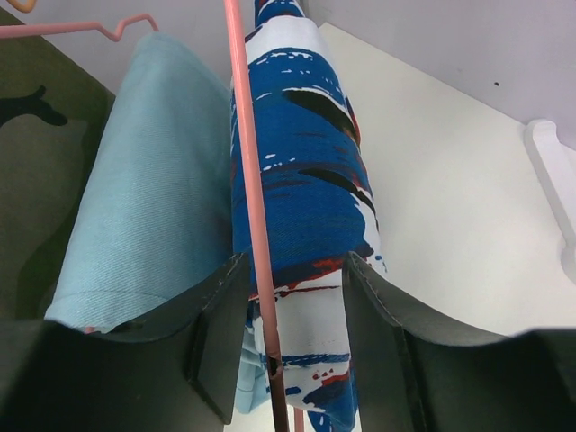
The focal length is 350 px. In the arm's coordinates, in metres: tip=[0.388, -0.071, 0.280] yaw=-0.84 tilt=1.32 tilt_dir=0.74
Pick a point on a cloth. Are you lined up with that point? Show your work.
Cloth: at (320, 215)
Going straight down, the gripper lands at: (296, 271)
Offset right in the image ≈ 0.012 m
Offset up in the image ≈ 0.031 m
Image right, in the arm's axes = (cos(yaw), sin(yaw)) = (cos(-0.84), sin(-0.84)) = (0.667, -0.745)
Image up, in the arm's axes = (-sin(yaw), cos(yaw)) = (0.745, 0.667)
Move = offset right × image right + offset up × image up = 0.012 × (0.667, -0.745) + 0.031 × (0.745, 0.667) = (0.031, 0.012) m
Target = tip + move = (0.388, -0.071) + (0.031, 0.012) = (0.419, -0.059) m
Length of the move = √(0.031² + 0.012²) = 0.033 m
Lined up (within 0.02 m)? 0.033 ≥ 0.02, so no
